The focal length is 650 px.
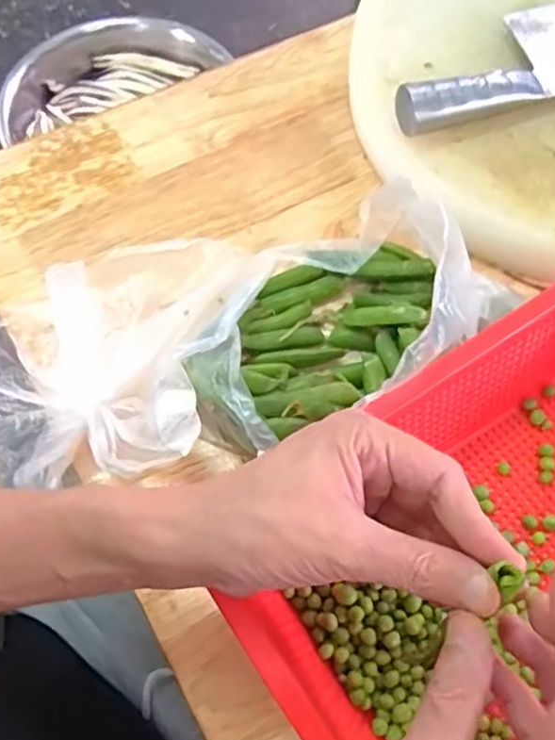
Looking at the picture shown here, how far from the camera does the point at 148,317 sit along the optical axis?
43.8cm

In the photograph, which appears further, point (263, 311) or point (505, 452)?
point (263, 311)

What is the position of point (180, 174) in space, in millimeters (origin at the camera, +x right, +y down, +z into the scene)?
(-73, -147, 526)

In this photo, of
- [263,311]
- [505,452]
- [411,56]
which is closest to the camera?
[505,452]

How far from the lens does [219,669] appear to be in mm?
365

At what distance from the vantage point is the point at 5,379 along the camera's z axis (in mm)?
430

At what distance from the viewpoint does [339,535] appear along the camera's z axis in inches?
9.73

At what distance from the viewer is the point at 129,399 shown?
1.352 ft

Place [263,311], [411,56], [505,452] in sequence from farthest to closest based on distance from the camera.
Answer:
[411,56] > [263,311] > [505,452]

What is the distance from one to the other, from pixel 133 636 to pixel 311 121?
454 millimetres

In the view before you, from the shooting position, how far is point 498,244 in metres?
0.46

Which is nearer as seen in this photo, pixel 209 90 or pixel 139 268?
pixel 139 268

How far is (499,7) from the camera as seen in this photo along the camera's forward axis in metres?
0.55

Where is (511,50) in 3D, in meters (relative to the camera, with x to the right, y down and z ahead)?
(0.191, -0.253, 0.539)

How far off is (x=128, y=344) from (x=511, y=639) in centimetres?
29.0

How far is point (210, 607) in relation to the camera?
38.4 centimetres

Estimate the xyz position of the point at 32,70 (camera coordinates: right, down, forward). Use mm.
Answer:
(-504, -613, 1459)

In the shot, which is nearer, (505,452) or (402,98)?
(505,452)

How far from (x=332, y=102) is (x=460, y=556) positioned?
42.9 centimetres

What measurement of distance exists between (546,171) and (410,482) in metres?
0.31

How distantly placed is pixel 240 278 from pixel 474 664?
0.29 metres

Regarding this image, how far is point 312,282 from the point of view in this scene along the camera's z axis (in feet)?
1.54

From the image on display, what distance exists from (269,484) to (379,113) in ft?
1.13
